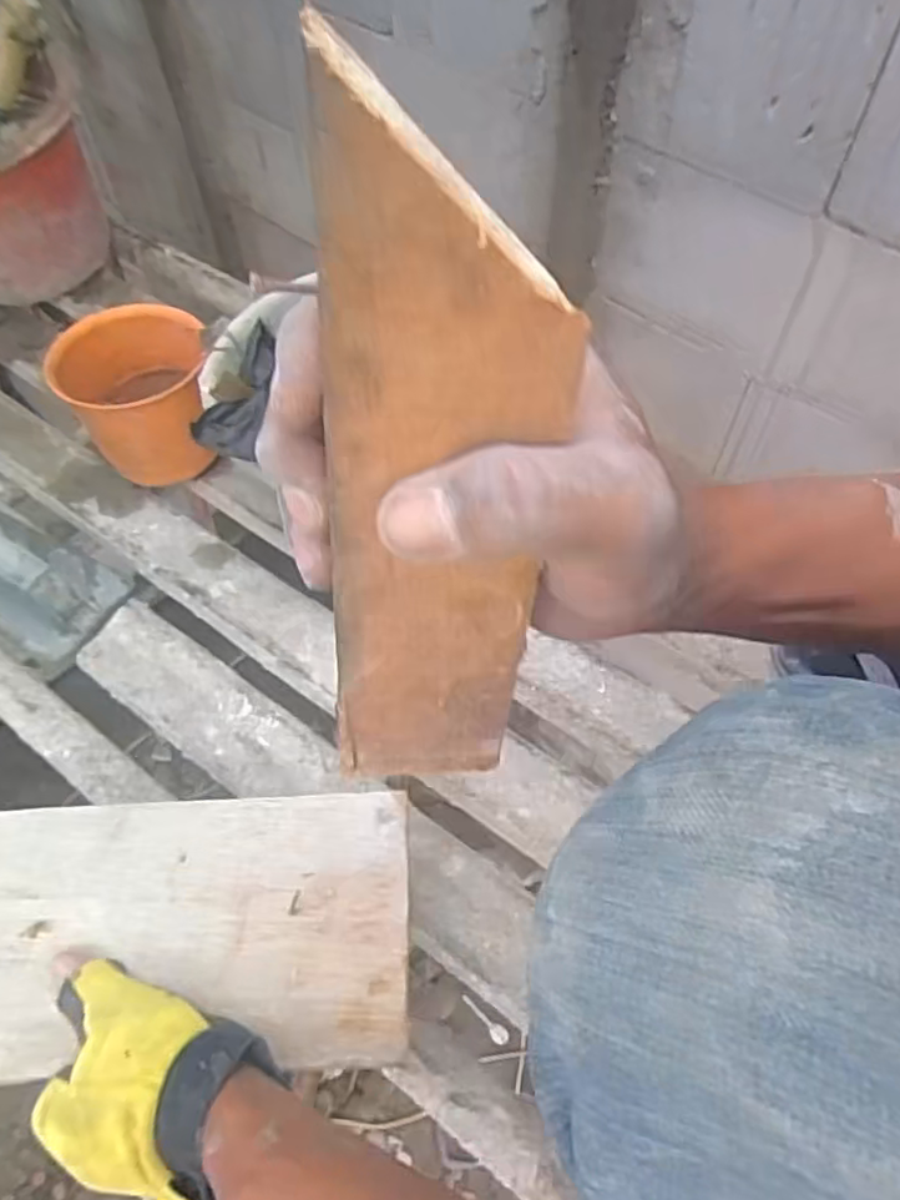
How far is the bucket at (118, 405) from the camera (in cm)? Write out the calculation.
Edges: (137, 303), (138, 486)
Physical size ≈ 17.8 cm
Size in the image = √((138 − 137)² + (486 − 303)²) = 183 px
Focal length ≈ 770 px
Distance = focal length × physical size ÷ size in the image = 770 × 17.8 ÷ 183 = 74.9 cm
